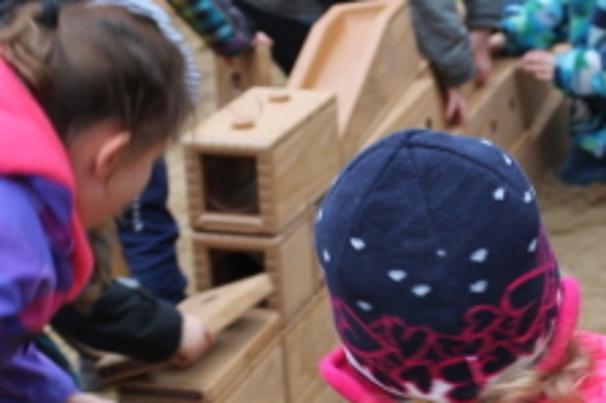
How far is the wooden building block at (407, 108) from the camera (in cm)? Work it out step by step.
Endpoints: (370, 138), (443, 126)
Physical size ≈ 20.9 cm
Apparent size = sqrt((443 - 370)^2 + (138 - 126)^2) = 74 px
Focal length ≈ 1510 px
Distance from the camera = focal length * physical size / apparent size = 1510 * 20.9 / 74 = 426.5 cm
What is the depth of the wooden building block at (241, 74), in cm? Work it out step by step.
Endpoints: (214, 84), (272, 62)
Physical size ≈ 17.3 cm
Apparent size = sqrt((272 - 214)^2 + (84 - 62)^2) = 62 px
Distance from the camera = focal length * physical size / apparent size = 1510 * 17.3 / 62 = 421.3 cm
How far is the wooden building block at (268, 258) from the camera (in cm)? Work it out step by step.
Endpoints: (193, 270), (320, 270)
Physical size ≈ 29.1 cm
Apparent size = 320 - 193 = 127 px
Distance from the camera = focal length * physical size / apparent size = 1510 * 29.1 / 127 = 346.0 cm
